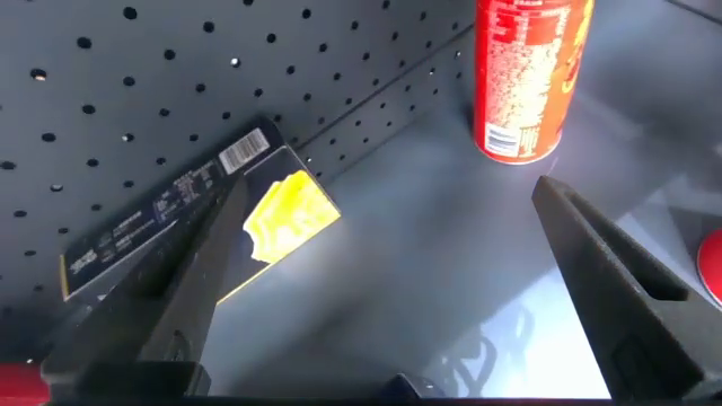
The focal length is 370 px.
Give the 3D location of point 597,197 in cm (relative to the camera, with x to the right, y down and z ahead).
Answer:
(16.7, -0.7, 25.9)

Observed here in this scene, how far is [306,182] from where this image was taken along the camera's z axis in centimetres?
25.0

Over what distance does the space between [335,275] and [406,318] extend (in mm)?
64

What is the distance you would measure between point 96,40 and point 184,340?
158mm

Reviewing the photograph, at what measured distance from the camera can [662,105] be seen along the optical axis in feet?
0.920

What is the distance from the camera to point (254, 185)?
22.6cm

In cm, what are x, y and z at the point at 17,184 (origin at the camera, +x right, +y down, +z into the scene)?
(-17.7, -1.2, 18.9)

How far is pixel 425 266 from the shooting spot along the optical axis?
0.879ft

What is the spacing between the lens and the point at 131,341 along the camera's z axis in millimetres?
68

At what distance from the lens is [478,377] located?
0.227 meters

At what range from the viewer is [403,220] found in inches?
11.42

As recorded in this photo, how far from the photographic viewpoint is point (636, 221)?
245 millimetres

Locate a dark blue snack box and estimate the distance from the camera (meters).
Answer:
(262, 185), 0.230 meters

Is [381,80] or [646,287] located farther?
[381,80]

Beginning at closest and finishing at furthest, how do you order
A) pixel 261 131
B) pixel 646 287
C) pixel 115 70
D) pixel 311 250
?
1. pixel 646 287
2. pixel 115 70
3. pixel 261 131
4. pixel 311 250

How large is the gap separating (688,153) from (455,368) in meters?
0.222

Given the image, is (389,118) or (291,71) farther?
(389,118)

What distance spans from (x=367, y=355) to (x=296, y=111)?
0.174 meters
